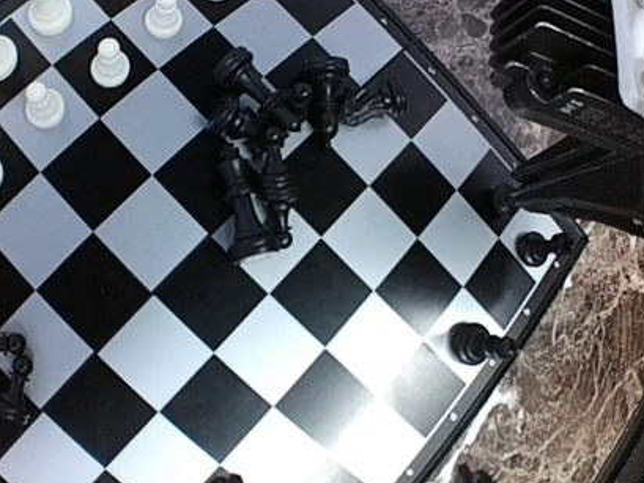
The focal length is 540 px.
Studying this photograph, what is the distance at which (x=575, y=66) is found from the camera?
112mm

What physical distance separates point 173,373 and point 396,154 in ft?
0.431

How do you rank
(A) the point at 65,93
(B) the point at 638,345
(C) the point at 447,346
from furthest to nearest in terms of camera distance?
(B) the point at 638,345, (C) the point at 447,346, (A) the point at 65,93

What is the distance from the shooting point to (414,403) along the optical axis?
0.225 metres

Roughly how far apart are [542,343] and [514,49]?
199 millimetres

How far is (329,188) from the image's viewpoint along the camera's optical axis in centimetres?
22.4

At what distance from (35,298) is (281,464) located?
0.114 meters

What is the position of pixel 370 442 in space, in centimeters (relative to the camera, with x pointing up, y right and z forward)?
(-8.5, 2.0, 21.6)

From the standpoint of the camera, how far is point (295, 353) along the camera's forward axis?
211mm

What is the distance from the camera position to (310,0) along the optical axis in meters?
0.232

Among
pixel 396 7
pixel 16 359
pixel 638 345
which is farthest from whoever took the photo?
pixel 638 345

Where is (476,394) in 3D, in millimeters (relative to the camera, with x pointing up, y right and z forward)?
(-71, 70, 235)

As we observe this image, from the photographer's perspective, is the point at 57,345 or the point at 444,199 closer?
the point at 57,345

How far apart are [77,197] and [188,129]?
0.051 m

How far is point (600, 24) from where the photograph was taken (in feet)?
0.359

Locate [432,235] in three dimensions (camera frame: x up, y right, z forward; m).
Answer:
(0.003, 0.049, 0.237)

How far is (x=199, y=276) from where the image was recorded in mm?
202

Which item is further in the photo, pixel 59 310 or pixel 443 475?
pixel 443 475

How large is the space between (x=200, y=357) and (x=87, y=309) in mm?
47

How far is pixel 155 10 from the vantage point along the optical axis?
7.80 inches

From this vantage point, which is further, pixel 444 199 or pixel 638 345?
pixel 638 345

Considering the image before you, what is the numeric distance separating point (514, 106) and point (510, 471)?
0.210 meters

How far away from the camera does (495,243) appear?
0.248 metres
